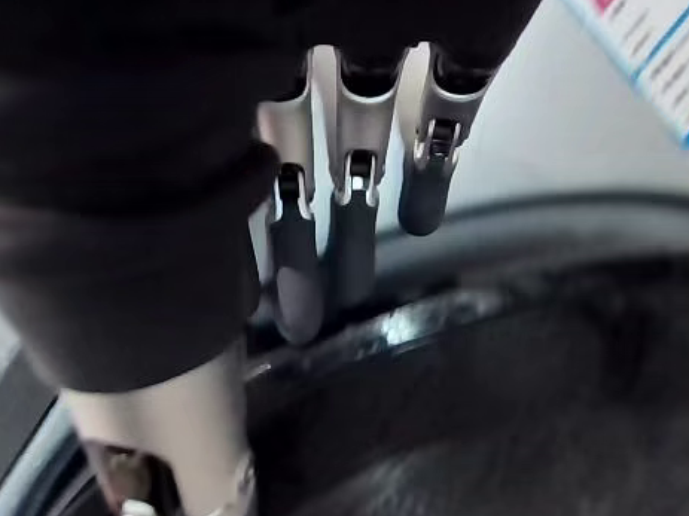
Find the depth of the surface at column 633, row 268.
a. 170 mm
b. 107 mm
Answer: a.
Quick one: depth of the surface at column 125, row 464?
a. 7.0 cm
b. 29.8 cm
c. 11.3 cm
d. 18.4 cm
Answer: a.
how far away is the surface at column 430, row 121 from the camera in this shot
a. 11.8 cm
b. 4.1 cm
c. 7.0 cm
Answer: a.
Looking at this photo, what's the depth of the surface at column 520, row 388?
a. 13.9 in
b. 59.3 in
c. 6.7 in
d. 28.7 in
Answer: c.
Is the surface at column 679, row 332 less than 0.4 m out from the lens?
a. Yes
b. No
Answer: a.
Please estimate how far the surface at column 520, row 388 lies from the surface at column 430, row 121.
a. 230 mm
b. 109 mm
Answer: b.
